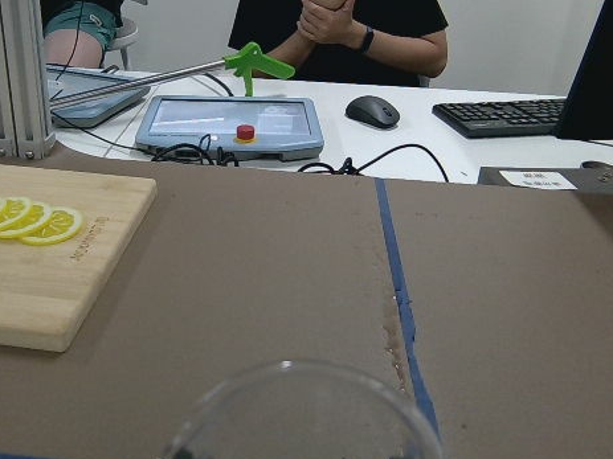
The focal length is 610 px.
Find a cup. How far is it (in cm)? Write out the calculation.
Position in the image: (302, 417)
Edge pixels: (188, 417), (424, 417)
Size in the image = 424 - 188 = 236 px
Real size ≈ 14.4 cm
Depth = focal length × real size / size in the image = 610 × 14.4 / 236 = 37.2 cm
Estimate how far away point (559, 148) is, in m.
1.051
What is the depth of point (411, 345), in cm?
43.7
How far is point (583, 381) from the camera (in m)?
0.410
